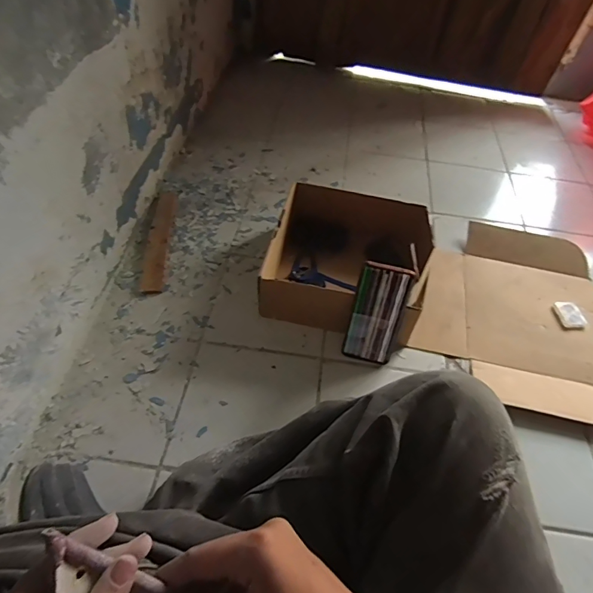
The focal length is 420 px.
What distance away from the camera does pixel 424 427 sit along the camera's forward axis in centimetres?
39.5

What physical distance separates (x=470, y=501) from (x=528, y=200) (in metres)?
0.851

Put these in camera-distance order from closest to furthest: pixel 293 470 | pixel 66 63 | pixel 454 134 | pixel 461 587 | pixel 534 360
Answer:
1. pixel 461 587
2. pixel 293 470
3. pixel 66 63
4. pixel 534 360
5. pixel 454 134

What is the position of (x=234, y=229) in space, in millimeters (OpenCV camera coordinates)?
(-126, -137, 860)

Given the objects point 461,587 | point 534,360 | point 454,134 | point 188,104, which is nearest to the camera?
point 461,587

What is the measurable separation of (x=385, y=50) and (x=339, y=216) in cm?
78.5

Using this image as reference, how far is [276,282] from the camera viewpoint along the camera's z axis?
658mm

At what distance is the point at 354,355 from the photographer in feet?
2.236

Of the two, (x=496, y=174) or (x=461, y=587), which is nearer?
(x=461, y=587)

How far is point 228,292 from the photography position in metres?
0.762

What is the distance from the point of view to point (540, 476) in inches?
23.10

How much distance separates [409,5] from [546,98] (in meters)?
0.506

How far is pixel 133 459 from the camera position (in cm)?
57.3

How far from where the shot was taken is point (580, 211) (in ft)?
3.212

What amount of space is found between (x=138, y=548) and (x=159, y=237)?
0.685 meters

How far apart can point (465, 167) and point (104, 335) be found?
2.987 ft

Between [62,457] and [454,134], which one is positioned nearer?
[62,457]

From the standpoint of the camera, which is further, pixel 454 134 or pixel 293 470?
pixel 454 134

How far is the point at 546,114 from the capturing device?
49.84 inches

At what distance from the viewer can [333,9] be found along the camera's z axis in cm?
121.3

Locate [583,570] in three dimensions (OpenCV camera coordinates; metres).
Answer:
(0.356, 0.339, 0.522)

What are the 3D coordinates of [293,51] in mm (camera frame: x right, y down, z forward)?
(-8, -766, 1316)

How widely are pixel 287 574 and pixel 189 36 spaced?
41.49 inches
